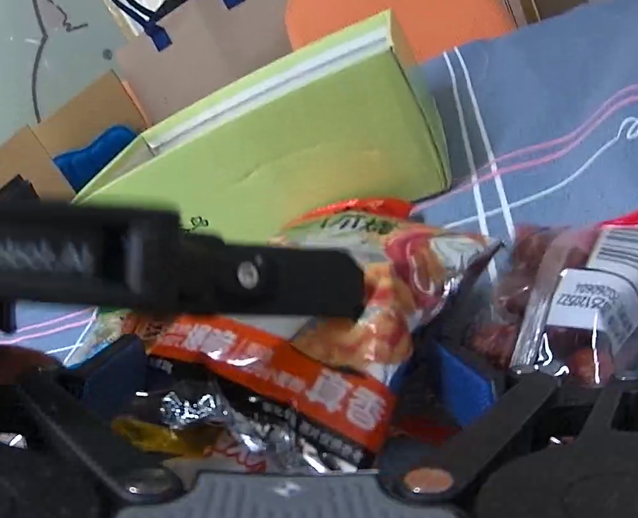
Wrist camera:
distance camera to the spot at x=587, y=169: 21.7 cm
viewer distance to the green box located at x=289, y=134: 26.2 cm
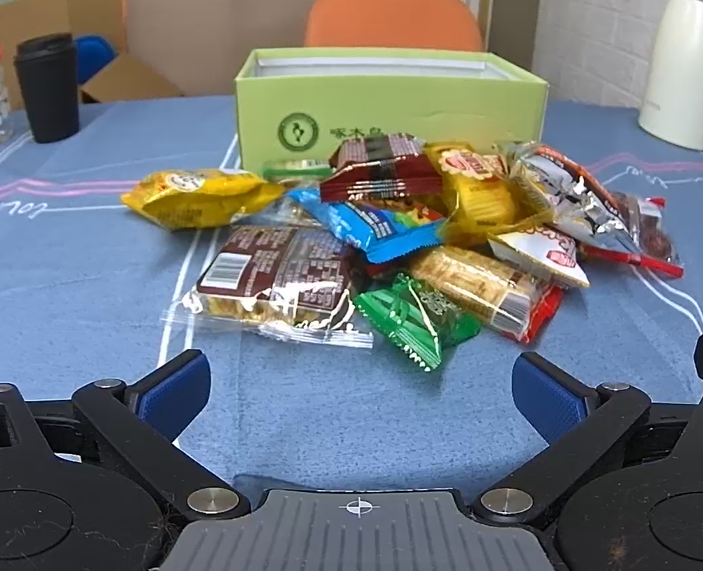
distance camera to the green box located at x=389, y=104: 40.9 cm
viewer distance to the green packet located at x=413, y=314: 24.0 cm
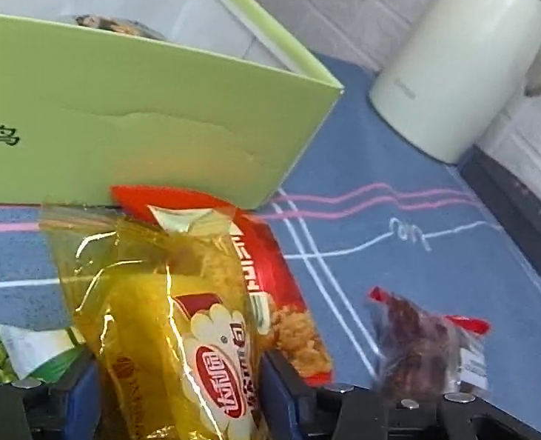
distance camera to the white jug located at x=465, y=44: 51.7 cm
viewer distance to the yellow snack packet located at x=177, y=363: 13.4 cm
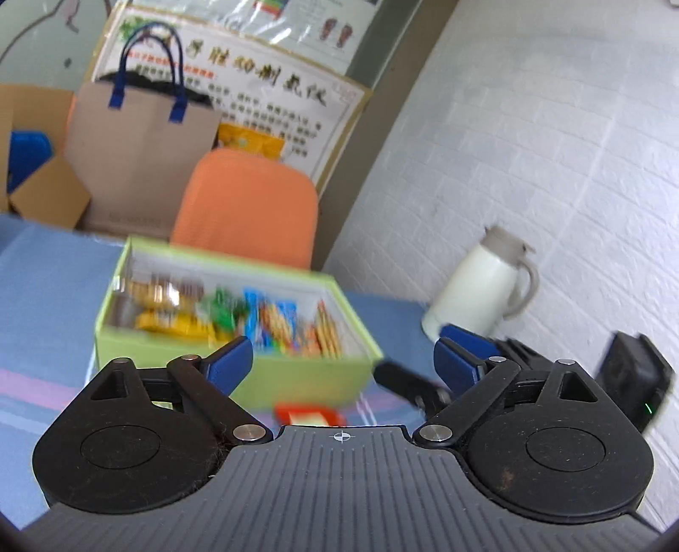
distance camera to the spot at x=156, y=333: 26.0 cm
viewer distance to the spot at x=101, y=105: 53.0 cm
